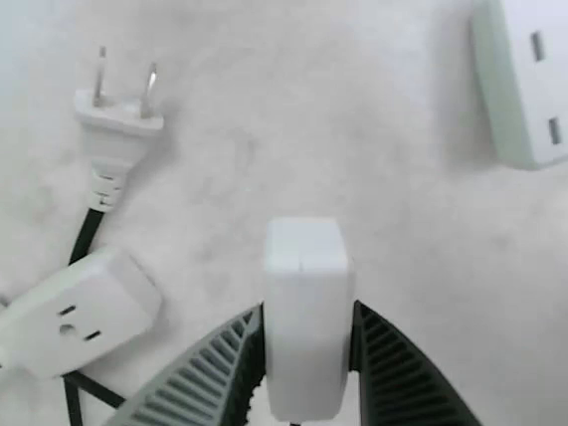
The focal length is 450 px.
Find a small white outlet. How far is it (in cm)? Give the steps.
Pixel: (75, 314)
Edge pixels: (50, 278), (97, 358)
Size in pixels = √((97 - 50)² + (358 - 278)²) = 93 px
Physical size ≈ 2.9 cm
Depth = focal length · physical size / size in pixels = 450 · 2.9 / 93 = 14.0 cm
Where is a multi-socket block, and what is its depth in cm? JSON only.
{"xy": [552, 75], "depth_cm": 11.2}
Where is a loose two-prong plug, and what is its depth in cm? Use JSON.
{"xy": [120, 118], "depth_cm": 12.8}
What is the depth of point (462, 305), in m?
0.154
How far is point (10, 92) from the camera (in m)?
0.126
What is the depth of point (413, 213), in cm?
14.0
